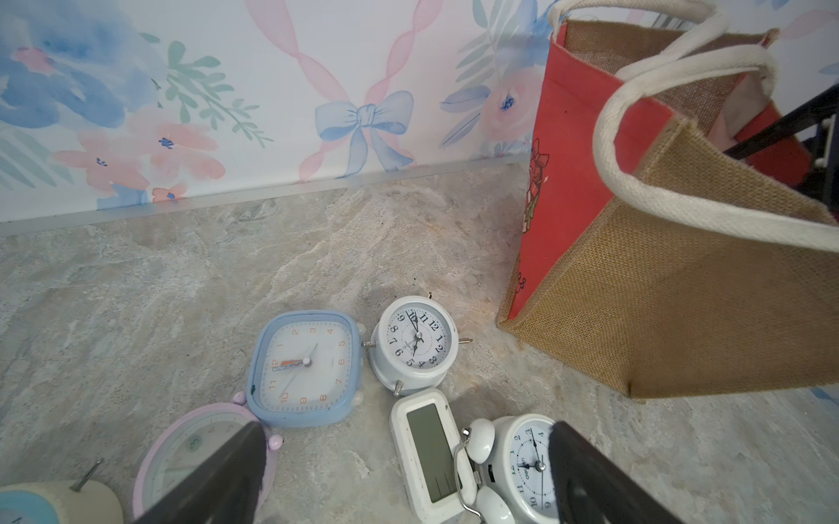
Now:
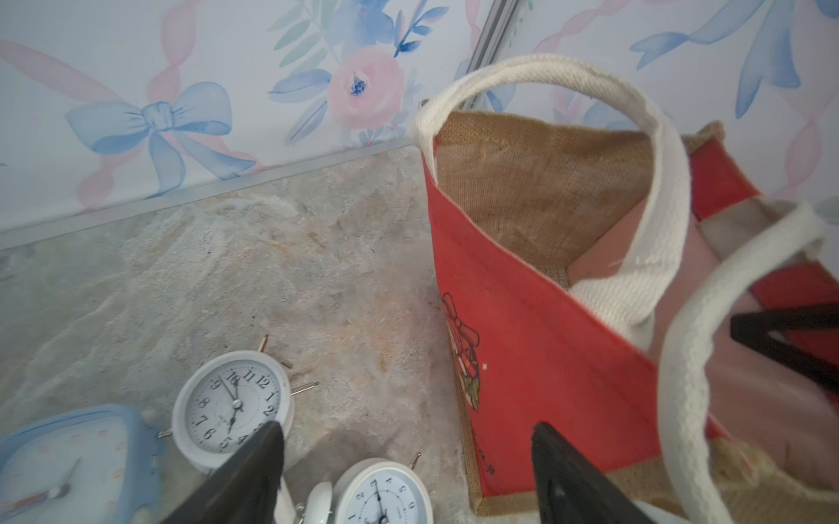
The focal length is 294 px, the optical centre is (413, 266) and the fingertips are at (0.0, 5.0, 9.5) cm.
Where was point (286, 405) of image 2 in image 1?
[455, 347]
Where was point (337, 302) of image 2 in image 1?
[479, 281]
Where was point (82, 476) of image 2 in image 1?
[318, 357]
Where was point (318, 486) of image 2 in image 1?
[478, 420]
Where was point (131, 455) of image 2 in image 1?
[353, 351]
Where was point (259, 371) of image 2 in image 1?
[431, 316]
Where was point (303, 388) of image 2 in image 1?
[462, 341]
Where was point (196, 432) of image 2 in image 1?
[391, 348]
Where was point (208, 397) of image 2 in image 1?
[396, 325]
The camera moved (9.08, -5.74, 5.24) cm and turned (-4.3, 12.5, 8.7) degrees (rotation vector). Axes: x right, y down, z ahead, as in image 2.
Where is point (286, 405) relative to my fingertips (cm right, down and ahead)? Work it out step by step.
Match in image 1: (455, 347)
Lens distortion: small
With the camera's turn undone = (455, 347) rotated by (4.3, -12.5, -8.7) degrees = (400, 321)
Shift in x = 400 − 286 = 114 px
Pixels from centre = 400 − 413 = -13 px
Depth = (focal length × move right − pixels from centre × move ahead) ÷ shift = (294 × 9.08 − (-13) × 5.24) ÷ 114 = (2669.52 − (-68.12)) ÷ 114 = 2737.64 ÷ 114 = 24.0 cm
Right of the camera ≈ -10.4 cm
Down from the camera ≈ 10.6 cm
From the fingertips = (right, down, depth) − fingertips = (-10.4, 10.6, 24.0) − (0.0, 5.0, 9.5) = (-10.4, 5.6, 14.5) cm
Between the fingers? no
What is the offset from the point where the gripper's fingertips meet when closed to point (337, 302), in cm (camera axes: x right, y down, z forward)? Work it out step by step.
Match in image 1: (479, 281)
Lens distortion: small
With the camera's turn undone = (479, 281) rotated by (4.3, -12.5, -8.7) degrees = (414, 254)
Shift in x = 414 − 337 = 77 px
Pixels from centre = 414 − 413 = 1 px
Depth = (focal length × move right − pixels from centre × move ahead) ÷ shift = (294 × 9.08 − 1 × 5.24) ÷ 77 = (2669.52 − 5.24) ÷ 77 = 2664.28 ÷ 77 = 34.6 cm
Right of the camera ≈ -9.0 cm
Down from the camera ≈ 4.0 cm
From the fingertips = (right, down, depth) − fingertips = (-9.0, 4.0, 34.6) − (0.0, 5.0, 9.5) = (-9.0, -1.0, 25.1) cm
Between the fingers? no
